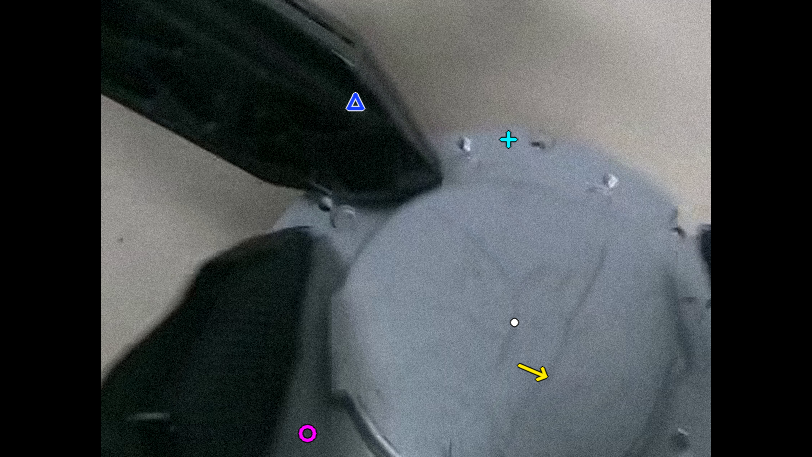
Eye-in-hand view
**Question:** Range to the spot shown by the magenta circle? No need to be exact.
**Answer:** 0.09 metres.

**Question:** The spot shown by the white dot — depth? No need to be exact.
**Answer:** 0.09 metres.

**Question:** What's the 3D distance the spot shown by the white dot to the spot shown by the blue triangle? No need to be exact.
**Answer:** 0.04 metres.

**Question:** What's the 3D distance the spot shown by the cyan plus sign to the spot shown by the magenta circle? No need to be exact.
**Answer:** 0.06 metres.

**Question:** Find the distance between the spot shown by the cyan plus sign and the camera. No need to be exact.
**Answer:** 0.11 metres.

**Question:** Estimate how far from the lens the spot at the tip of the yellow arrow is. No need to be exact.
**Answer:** 0.08 metres.

